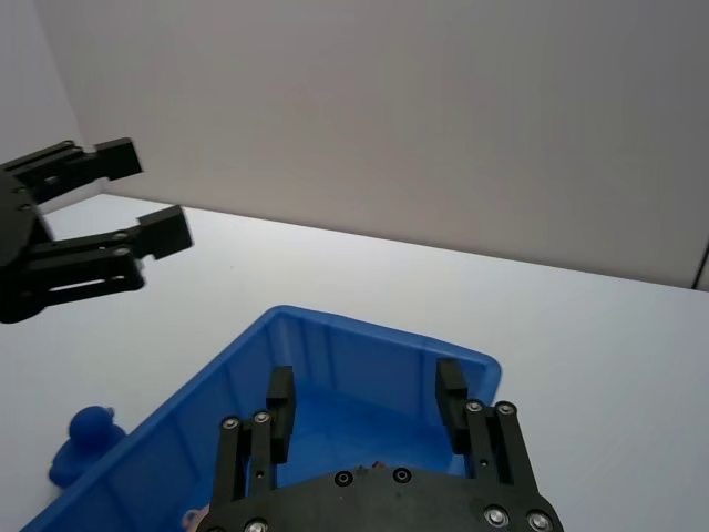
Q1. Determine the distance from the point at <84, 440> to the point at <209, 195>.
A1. 19.1 inches

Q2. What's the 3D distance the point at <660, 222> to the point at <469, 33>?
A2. 10.6 inches

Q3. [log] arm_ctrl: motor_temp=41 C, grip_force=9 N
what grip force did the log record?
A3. 9 N

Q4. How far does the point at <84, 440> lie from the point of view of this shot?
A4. 11.7 inches

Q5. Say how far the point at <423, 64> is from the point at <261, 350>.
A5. 13.6 inches

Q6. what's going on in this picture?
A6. a black two-fingered gripper is over a blue plastic bin, with another black gripper off to the left and a small blue rounded object beside the bin.

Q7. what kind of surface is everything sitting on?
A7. it's a plain white tabletop.

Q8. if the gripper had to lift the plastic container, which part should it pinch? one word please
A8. rim

